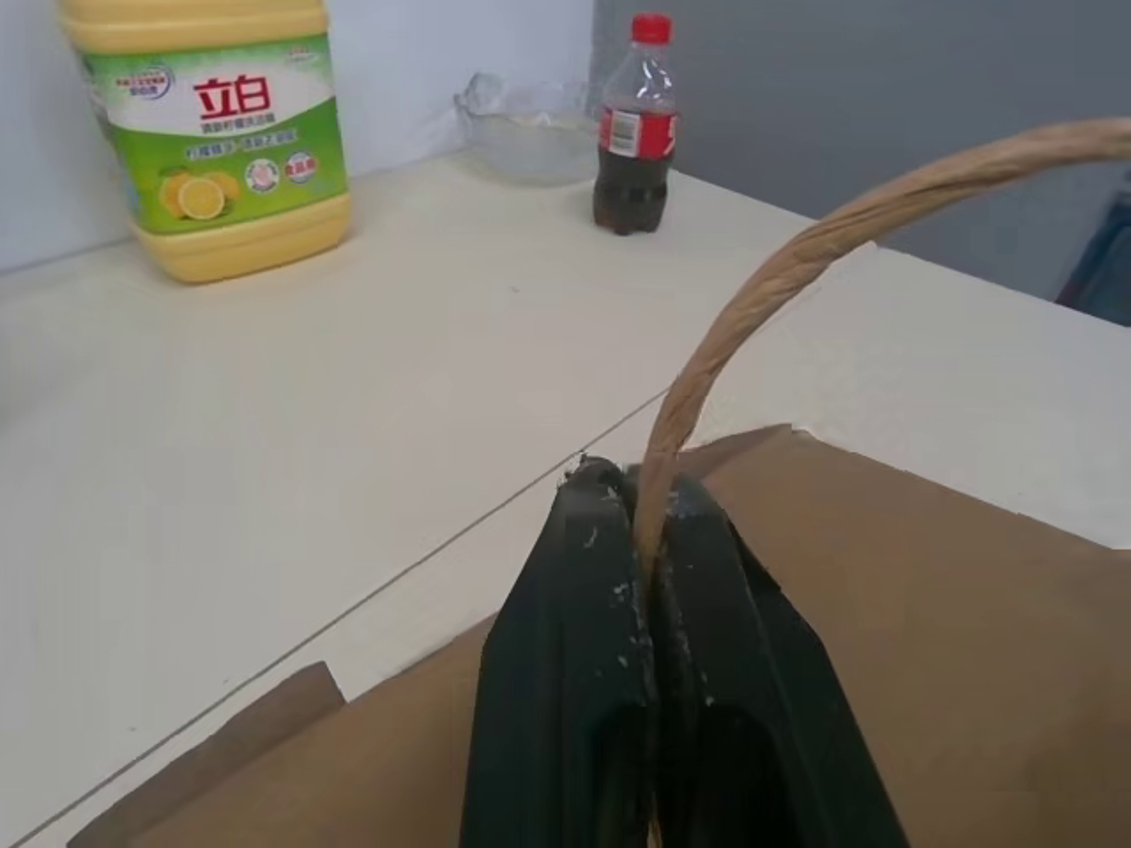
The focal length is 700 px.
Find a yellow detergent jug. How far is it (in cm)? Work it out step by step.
Location: (214, 98)
Endpoints: (110, 144), (336, 116)
Size in the image = sqrt((336 - 110)**2 + (144 - 116)**2) = 228 px
Actual size ~ 13.8 cm
Distance from the camera = focal length * actual size / size in the image = 700 * 13.8 / 228 = 42.4 cm
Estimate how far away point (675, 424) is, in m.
0.07
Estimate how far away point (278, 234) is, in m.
0.48
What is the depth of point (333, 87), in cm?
47.0
